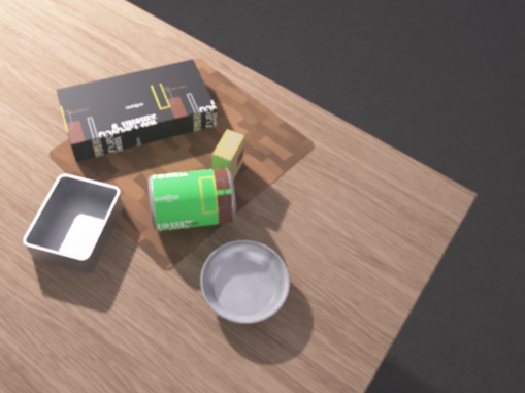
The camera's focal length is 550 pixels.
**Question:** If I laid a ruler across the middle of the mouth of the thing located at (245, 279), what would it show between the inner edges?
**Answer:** 107 millimeters.

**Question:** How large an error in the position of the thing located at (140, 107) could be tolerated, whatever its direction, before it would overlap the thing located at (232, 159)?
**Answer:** 62 millimeters.

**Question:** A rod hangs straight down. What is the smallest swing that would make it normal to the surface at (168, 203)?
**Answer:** 37°.

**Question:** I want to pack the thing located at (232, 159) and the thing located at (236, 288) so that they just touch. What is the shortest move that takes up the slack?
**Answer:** 104 millimeters.

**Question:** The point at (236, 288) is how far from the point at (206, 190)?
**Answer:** 131 millimeters.

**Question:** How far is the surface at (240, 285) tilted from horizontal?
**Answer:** 0°.

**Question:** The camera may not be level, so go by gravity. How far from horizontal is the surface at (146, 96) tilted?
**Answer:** 0°.

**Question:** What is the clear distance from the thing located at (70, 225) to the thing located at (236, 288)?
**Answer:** 138 millimeters.

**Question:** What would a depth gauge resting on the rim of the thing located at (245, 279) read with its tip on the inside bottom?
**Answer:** 22 millimeters.

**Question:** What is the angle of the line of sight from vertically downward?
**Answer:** 34°.

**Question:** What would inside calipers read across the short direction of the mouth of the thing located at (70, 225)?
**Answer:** 84 millimeters.

